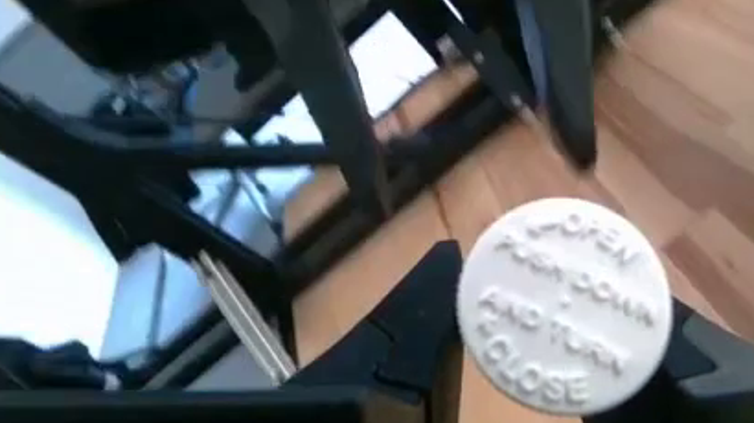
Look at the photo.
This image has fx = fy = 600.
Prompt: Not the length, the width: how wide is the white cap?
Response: Approximately 2.3 centimetres.

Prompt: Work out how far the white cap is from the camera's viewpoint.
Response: Approximately 6.5 centimetres.

